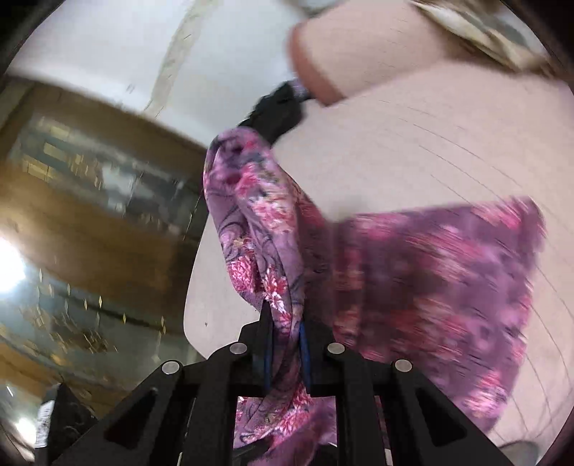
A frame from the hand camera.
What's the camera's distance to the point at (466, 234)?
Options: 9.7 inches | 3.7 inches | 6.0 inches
6.0 inches
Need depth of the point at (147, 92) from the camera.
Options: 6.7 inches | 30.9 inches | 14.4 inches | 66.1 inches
30.9 inches
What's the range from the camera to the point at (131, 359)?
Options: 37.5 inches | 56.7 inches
37.5 inches
